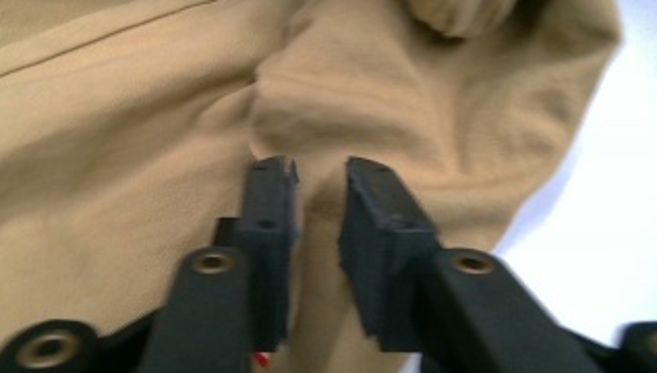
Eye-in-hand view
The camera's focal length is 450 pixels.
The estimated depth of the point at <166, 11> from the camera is 0.127 meters.
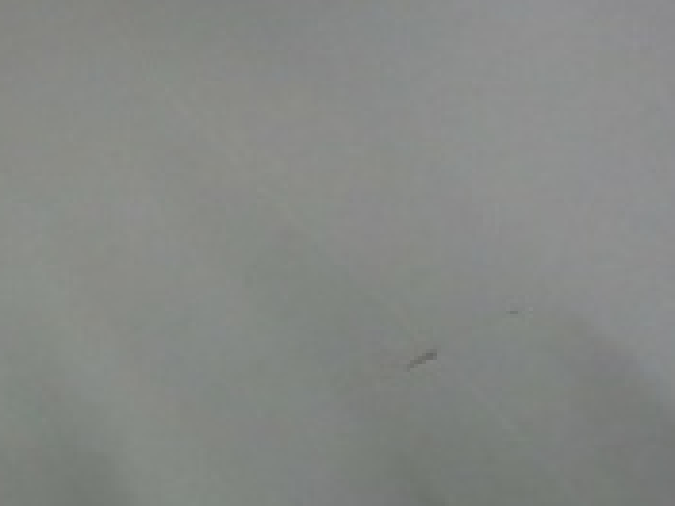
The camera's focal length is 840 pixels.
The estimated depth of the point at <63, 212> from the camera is 0.168 meters.
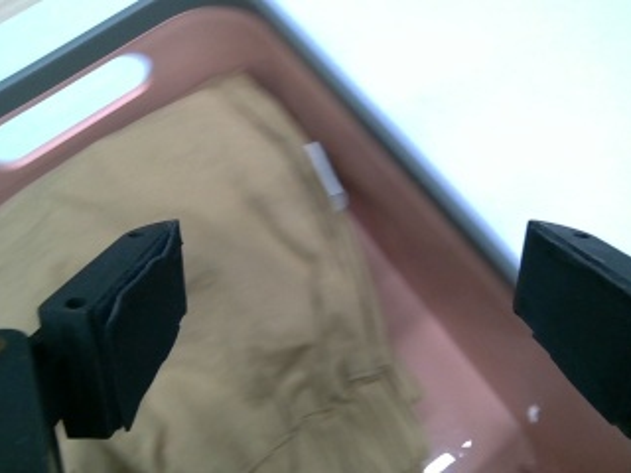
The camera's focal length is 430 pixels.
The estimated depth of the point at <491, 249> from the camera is 0.151 meters.
